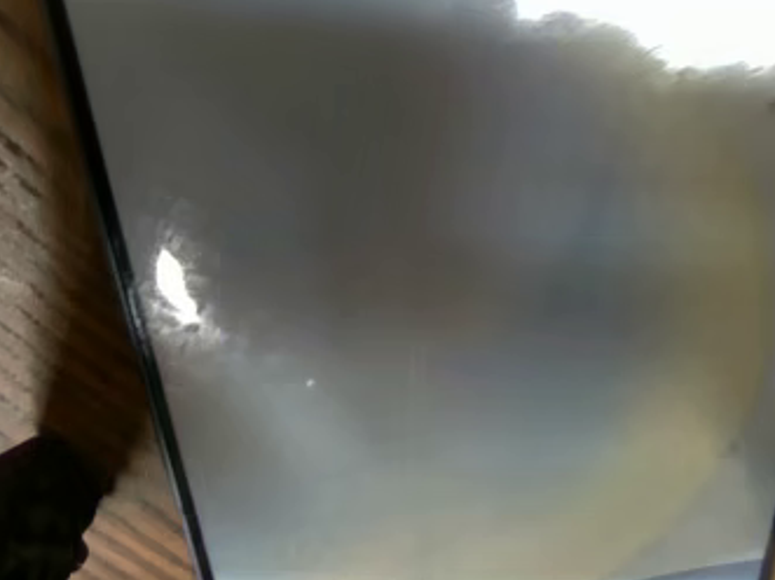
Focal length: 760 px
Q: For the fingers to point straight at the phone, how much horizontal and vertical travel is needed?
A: 4mm to the right and 56mm up.
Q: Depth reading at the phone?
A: Roughly 72mm.
